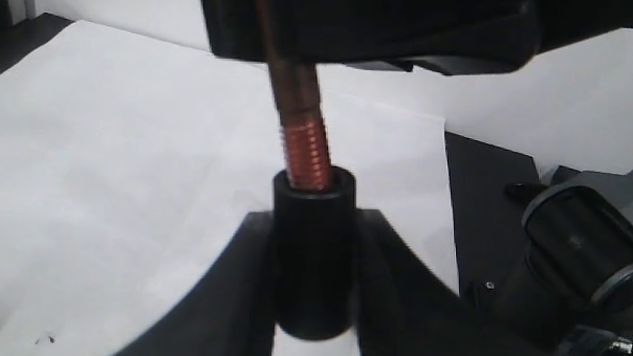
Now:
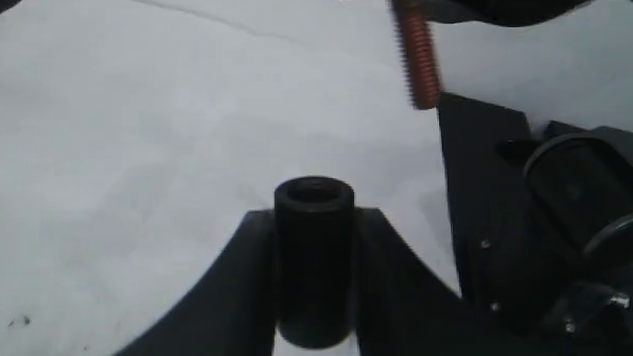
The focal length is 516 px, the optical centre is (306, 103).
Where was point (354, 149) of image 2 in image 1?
[364, 188]
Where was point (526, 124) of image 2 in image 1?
[534, 168]
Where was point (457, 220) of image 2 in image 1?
[463, 262]
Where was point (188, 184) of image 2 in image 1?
[203, 219]
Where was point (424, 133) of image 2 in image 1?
[433, 174]
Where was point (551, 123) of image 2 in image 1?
[559, 168]
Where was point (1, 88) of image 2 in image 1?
[31, 122]
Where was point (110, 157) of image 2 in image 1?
[130, 190]
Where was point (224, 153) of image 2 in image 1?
[238, 189]
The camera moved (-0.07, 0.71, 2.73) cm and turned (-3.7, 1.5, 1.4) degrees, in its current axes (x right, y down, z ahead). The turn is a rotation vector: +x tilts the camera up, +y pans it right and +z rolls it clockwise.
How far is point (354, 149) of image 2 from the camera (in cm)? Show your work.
Same point in image 1: (364, 188)
Lens distortion: small
Without the rotation = (364, 188) rotated by (3.7, -1.5, -1.4) degrees = (352, 153)
Parallax in y = 153 − 149 = 4 px, too small to triangulate
Estimated depth ≈ 63.1 cm
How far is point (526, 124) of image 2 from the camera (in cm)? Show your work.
Same point in image 1: (534, 168)
Lens distortion: small
Without the rotation = (534, 168) rotated by (3.7, -1.5, -1.4) degrees = (518, 129)
Parallax in x = 518 − 526 = -8 px, too small to triangulate
Estimated depth ≈ 76.5 cm
